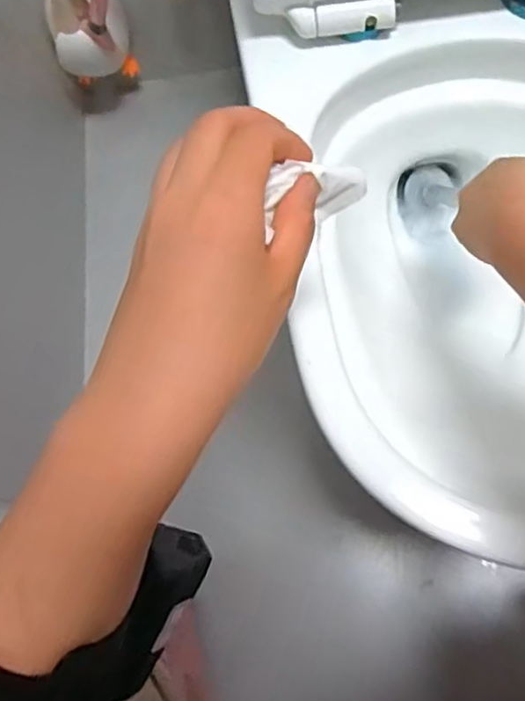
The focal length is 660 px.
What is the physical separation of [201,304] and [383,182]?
45.2 cm

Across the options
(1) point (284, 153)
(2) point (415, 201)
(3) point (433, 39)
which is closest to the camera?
(1) point (284, 153)

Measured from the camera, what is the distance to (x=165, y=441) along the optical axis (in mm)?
244

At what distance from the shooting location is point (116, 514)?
0.797 ft

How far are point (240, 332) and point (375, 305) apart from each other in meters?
0.358

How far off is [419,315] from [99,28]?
514mm

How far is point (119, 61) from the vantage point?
2.992 feet

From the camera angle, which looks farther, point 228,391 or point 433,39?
point 433,39

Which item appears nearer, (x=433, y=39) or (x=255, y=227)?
(x=255, y=227)

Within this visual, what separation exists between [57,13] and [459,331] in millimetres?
660

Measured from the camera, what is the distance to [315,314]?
0.470 metres

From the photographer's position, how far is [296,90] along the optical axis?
1.729 ft

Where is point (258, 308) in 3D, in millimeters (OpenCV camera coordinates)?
(-1, -17, 249)

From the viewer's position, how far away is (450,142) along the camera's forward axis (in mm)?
615

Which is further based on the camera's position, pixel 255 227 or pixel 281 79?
pixel 281 79

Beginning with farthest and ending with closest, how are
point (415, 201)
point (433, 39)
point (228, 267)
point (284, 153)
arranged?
point (415, 201) → point (433, 39) → point (284, 153) → point (228, 267)

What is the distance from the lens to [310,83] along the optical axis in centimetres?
52.8

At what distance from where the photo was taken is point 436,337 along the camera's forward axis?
2.064ft

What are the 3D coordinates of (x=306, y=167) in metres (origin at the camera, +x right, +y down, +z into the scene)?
(0.019, -0.079, 0.274)

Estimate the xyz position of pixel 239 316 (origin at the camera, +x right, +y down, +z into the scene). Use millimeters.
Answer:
(-8, -14, 246)

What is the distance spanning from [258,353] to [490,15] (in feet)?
1.464

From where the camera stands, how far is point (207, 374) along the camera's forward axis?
0.808 ft

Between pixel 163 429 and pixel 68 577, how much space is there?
0.058 metres
